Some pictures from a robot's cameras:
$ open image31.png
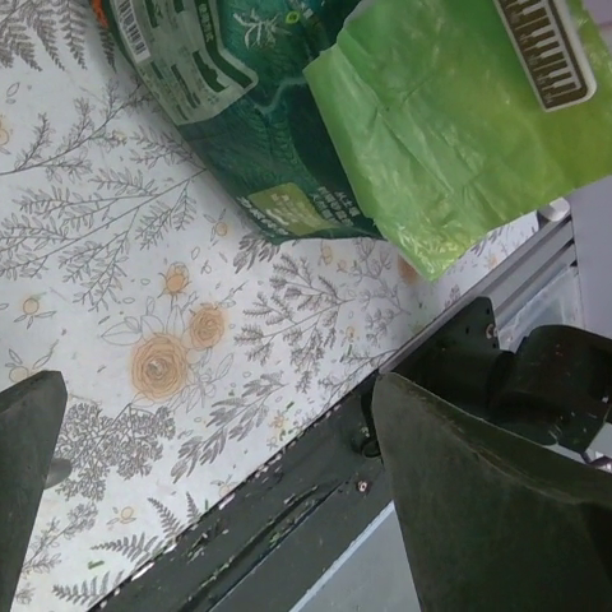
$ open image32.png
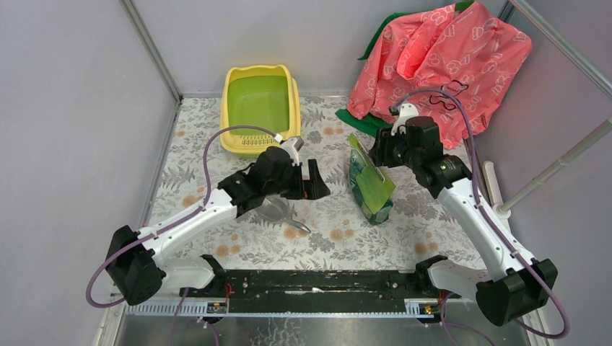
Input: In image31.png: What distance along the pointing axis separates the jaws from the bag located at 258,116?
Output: Approx. 15.5 cm.
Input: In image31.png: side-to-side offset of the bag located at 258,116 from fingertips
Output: 1.6 cm to the right.
